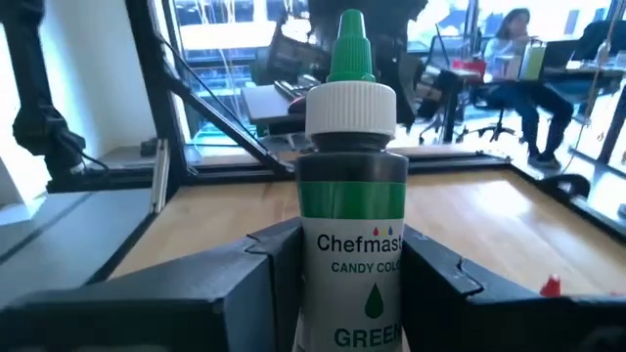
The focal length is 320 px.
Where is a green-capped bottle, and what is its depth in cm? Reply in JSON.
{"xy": [350, 174], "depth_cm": 8.4}
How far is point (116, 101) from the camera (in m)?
3.26
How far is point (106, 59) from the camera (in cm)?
308.0
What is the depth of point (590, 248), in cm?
45.1
